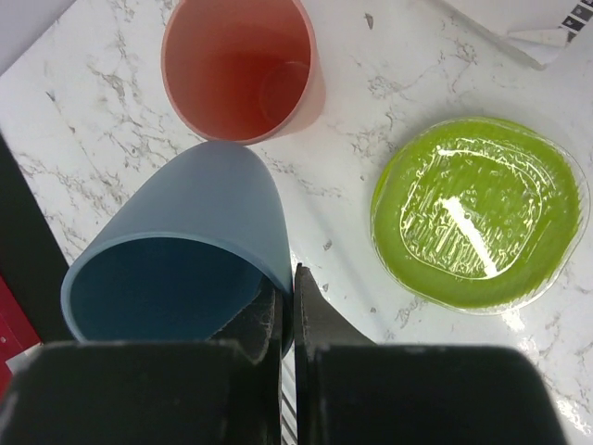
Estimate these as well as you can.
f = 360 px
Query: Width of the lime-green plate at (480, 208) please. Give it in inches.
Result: 5.9
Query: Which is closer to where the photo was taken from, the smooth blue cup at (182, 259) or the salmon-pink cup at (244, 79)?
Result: smooth blue cup
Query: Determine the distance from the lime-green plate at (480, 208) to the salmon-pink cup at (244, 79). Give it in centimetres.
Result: 20.9
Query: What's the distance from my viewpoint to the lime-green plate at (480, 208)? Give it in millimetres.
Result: 283
